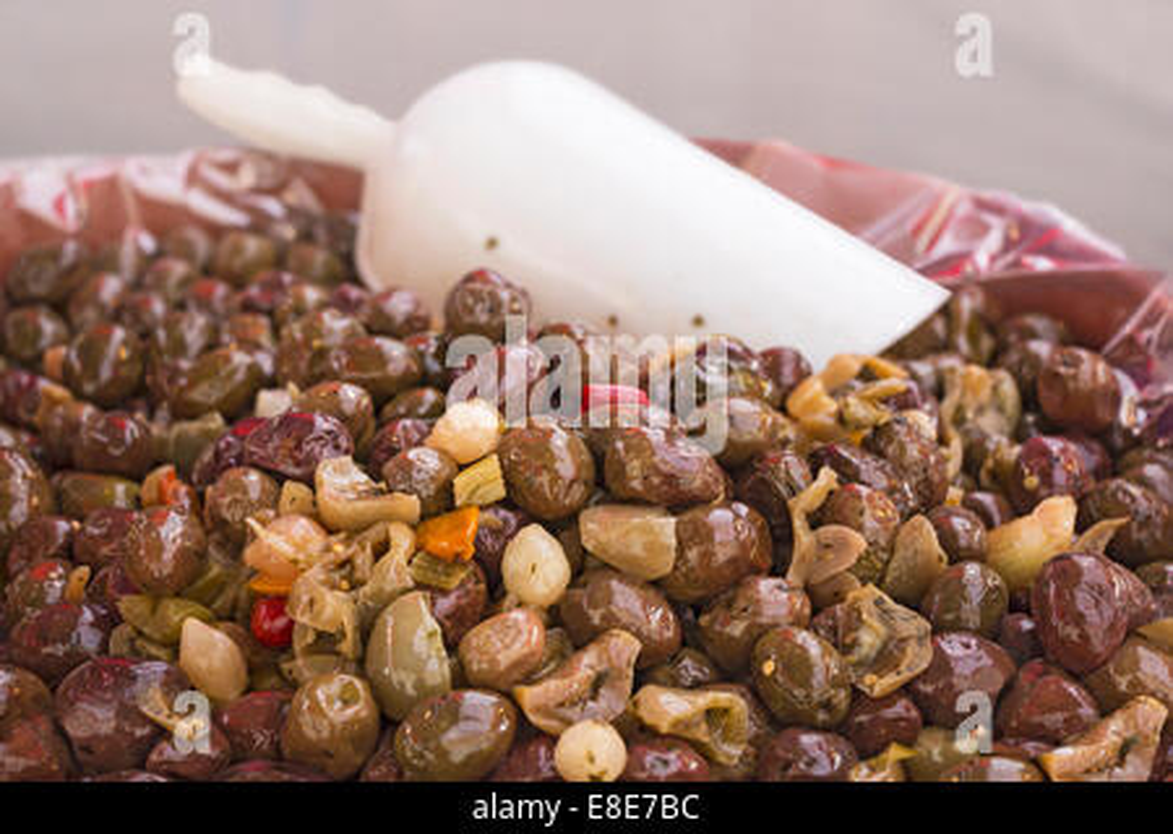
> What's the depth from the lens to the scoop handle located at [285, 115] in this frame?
~59 cm
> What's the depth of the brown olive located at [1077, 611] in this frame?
~37 cm
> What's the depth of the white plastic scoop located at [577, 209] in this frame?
~54 cm
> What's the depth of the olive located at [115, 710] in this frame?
~36 cm
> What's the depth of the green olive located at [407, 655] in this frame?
~36 cm
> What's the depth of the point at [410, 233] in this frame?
~56 cm
